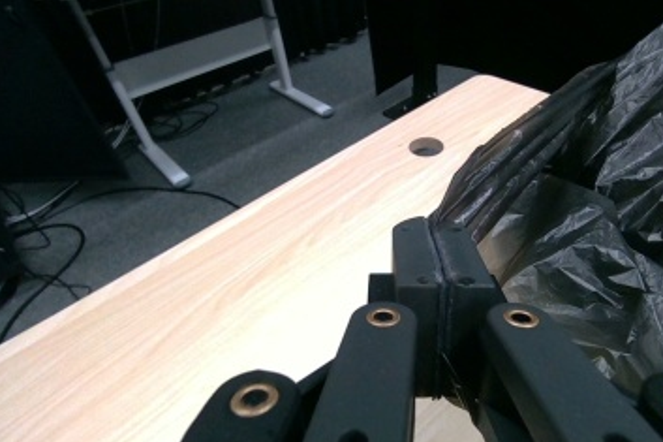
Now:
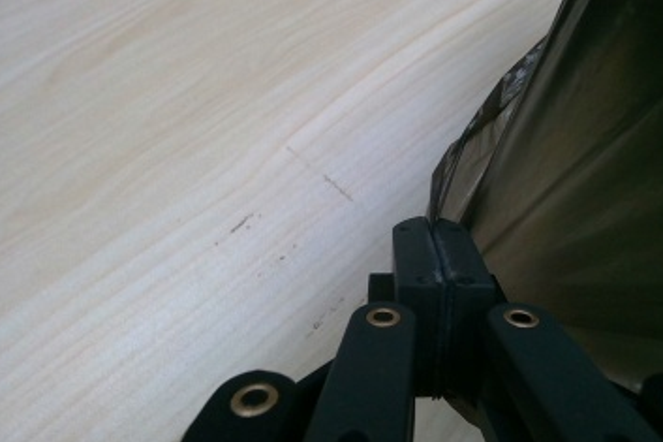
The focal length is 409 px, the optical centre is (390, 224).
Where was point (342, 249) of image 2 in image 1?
hidden
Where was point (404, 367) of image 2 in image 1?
on the gripper
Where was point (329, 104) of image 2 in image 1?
hidden
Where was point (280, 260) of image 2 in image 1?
hidden
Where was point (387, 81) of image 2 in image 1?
hidden
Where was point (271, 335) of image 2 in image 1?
out of view
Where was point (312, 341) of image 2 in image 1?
out of view
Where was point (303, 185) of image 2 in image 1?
hidden
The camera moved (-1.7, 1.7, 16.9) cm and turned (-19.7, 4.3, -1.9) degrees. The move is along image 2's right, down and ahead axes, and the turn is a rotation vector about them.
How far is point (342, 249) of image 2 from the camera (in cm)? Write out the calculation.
Match in image 1: hidden, so can't triangulate
Depth ≈ 18.1 cm
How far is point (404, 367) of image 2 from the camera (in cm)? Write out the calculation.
Match in image 1: it moves with the camera, so can't triangulate
Depth ≈ 6.0 cm
